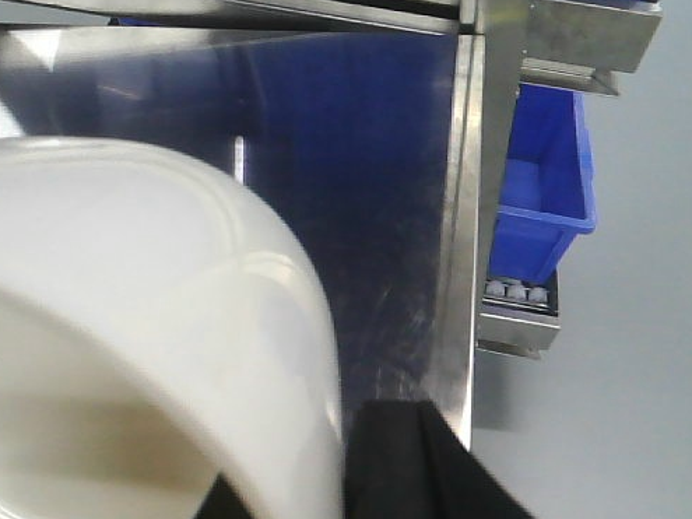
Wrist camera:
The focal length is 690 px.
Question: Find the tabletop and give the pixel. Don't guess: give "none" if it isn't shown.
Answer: (352, 134)

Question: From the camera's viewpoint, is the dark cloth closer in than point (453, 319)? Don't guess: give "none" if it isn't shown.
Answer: none

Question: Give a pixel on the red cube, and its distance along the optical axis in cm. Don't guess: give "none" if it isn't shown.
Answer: none

